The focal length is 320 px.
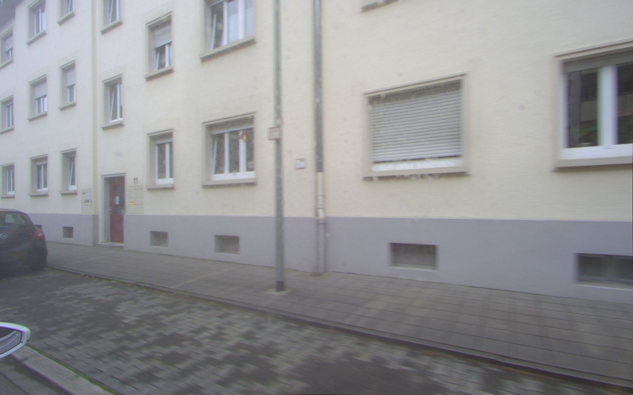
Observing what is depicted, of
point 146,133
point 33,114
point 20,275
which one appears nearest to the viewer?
point 20,275

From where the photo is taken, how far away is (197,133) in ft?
27.2

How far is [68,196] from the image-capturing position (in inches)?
474

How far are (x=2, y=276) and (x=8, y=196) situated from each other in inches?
464

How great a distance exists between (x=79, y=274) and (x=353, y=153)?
21.4ft

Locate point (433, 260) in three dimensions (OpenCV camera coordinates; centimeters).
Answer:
(203, 96, 563)

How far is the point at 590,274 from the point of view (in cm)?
454

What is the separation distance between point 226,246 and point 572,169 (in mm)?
6923

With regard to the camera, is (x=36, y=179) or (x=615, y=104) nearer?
(x=615, y=104)

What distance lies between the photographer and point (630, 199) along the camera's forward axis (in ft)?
13.8

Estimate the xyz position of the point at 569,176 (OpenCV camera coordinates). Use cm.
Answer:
(354, -37, 454)

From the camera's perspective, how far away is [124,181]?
1066 cm

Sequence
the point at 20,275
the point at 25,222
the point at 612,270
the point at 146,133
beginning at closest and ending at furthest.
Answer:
the point at 612,270
the point at 20,275
the point at 25,222
the point at 146,133

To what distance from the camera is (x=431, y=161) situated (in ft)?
18.7

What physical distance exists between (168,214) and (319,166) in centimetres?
489

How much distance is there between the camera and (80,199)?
1156 centimetres

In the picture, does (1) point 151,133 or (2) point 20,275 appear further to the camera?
(1) point 151,133

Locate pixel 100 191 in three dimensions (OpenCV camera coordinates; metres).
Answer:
(-7.40, -0.41, 11.07)

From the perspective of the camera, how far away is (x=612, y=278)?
4.39 meters

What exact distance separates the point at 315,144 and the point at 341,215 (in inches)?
58.3

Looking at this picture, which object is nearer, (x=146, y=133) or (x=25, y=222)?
(x=25, y=222)

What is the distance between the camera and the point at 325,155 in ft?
21.4

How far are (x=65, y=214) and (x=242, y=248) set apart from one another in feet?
29.4
